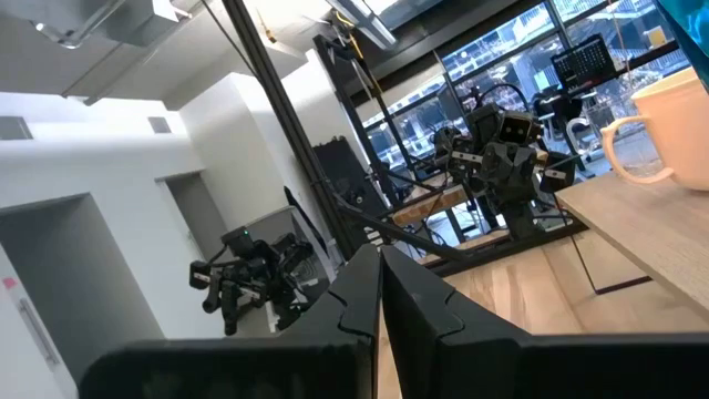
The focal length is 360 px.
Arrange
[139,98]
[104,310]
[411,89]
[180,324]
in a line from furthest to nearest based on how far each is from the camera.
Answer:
[411,89]
[139,98]
[180,324]
[104,310]

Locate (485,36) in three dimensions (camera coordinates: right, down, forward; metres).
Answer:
(1.542, -1.895, 4.167)

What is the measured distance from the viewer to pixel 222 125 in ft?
13.699

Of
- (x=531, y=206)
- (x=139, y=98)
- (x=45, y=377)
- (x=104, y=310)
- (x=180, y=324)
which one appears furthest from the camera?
(x=139, y=98)

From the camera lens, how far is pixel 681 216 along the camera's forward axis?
0.260 metres

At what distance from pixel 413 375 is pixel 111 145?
4256mm

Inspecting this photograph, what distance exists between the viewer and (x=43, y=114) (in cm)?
313.2

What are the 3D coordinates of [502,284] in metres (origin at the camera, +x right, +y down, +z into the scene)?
(0.258, 0.148, 0.622)

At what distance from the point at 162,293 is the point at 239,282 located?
3112mm

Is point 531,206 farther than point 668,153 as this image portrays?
Yes

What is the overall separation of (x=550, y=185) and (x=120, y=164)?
3.990m

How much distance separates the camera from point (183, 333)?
344.3 cm

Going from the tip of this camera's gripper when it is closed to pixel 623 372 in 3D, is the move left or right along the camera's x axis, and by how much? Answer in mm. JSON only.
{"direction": "right", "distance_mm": 17}

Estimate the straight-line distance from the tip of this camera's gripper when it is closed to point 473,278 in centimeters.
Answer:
64.3

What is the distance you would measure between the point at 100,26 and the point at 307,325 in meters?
2.771

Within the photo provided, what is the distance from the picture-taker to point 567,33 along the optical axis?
12.506 feet

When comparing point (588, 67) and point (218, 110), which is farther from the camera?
point (218, 110)

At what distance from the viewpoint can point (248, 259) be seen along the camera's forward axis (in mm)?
871

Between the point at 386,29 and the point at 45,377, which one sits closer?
the point at 45,377

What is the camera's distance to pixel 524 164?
55.3 cm

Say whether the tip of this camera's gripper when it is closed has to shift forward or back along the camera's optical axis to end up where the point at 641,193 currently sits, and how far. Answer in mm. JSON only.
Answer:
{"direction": "forward", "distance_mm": 227}

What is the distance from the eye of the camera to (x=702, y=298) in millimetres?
179

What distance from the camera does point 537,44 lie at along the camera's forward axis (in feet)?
13.121

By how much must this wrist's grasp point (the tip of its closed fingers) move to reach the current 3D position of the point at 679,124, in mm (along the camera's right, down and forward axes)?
(230, -73, 154)

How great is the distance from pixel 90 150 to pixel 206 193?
1.278m

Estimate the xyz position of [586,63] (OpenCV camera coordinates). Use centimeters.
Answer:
(236.1, -136.8, 360.9)

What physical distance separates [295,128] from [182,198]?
12.221 ft
